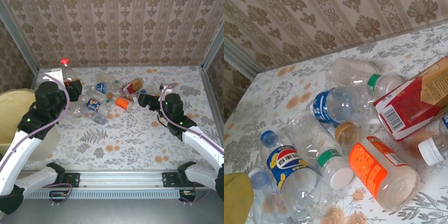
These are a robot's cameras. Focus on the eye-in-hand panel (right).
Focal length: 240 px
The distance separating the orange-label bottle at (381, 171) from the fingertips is 19.2 cm.
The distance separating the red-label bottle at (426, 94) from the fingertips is 23.8 cm.
